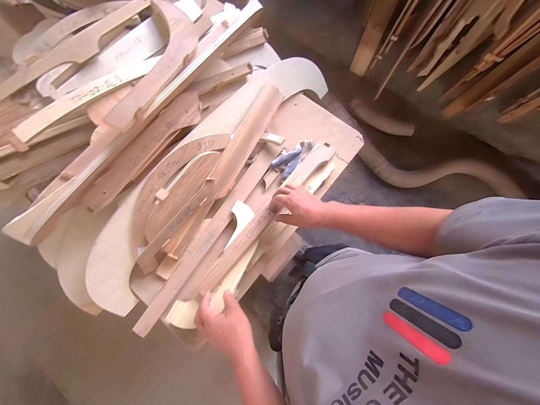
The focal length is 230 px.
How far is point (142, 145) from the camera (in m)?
0.547
